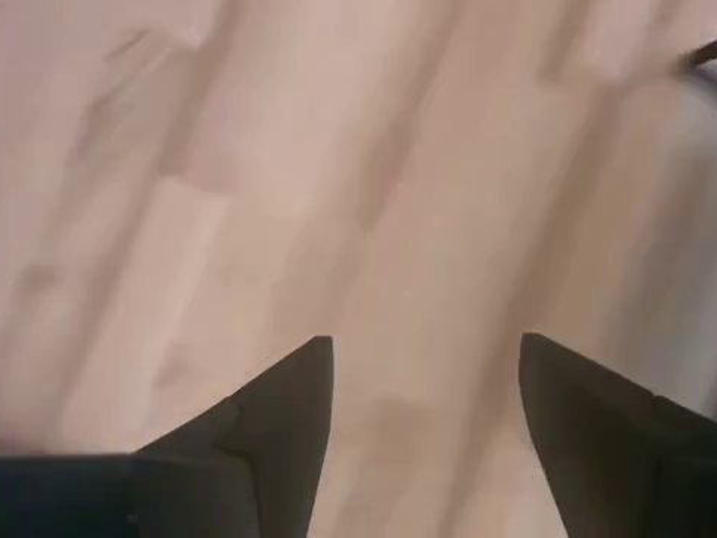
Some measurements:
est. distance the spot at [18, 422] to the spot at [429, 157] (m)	0.306
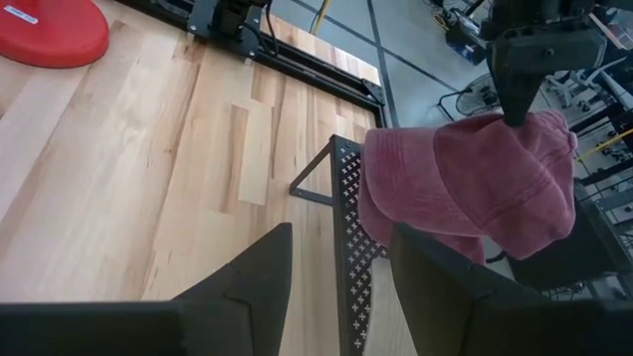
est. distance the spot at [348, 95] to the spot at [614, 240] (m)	2.054
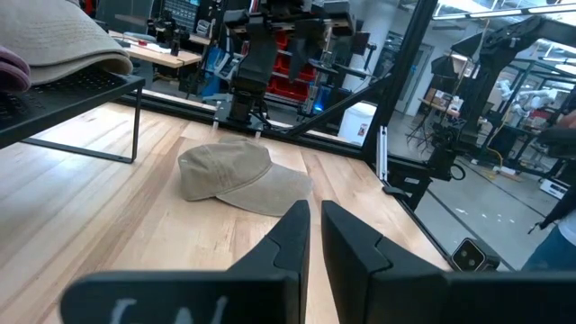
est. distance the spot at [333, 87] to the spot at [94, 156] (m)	4.282
